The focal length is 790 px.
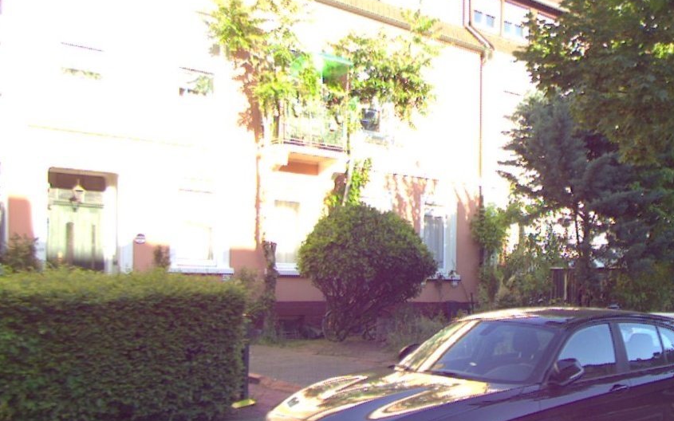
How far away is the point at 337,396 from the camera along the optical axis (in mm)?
5133

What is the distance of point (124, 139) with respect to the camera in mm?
16475

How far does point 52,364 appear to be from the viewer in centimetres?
784

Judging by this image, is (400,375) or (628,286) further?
(628,286)

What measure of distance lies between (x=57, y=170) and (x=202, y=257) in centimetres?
338

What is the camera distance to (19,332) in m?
7.71

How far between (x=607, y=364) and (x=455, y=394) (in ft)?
5.39

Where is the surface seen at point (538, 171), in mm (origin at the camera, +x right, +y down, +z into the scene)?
(3578, -653, 13992)

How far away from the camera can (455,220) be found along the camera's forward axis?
2193 centimetres

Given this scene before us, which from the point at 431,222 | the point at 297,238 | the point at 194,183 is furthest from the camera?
the point at 431,222

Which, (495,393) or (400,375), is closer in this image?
(495,393)

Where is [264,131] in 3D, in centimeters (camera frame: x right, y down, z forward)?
(-156, -163, 1774)

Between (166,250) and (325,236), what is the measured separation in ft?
10.6

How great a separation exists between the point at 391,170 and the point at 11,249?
958 cm

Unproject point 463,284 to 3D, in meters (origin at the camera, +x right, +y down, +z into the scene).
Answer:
(3.56, 1.99, 21.95)

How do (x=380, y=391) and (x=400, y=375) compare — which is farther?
(x=400, y=375)

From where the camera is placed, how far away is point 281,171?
18.6 m

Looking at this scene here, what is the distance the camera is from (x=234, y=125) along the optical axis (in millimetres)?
17996

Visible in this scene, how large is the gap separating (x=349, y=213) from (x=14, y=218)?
20.5 feet

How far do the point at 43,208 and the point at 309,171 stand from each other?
6.14 meters

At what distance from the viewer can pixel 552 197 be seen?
15.3 meters

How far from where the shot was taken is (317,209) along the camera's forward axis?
19.1 metres

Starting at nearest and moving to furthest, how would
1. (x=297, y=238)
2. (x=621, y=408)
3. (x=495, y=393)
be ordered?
(x=495, y=393) < (x=621, y=408) < (x=297, y=238)
